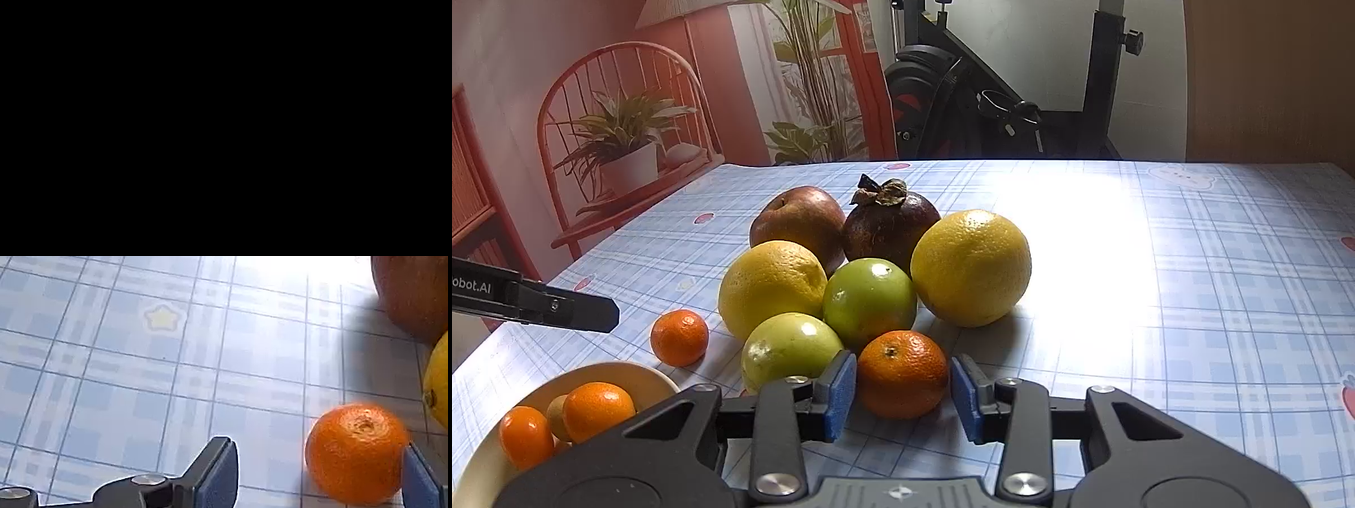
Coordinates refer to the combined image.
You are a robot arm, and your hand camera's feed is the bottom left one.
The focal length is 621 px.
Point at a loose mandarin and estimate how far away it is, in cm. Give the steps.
Location: (359, 453)
Edge pixels: (345, 504), (366, 403)
Size in pixels = √((366 - 345)² + (504 - 403)²) = 103 px
Real size ≈ 3.5 cm
Distance from the camera = focal length · real size / size in pixels = 621 · 3.5 / 103 = 21.1 cm
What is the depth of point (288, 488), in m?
0.212
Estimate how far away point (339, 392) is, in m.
0.249
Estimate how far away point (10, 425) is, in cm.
20.0
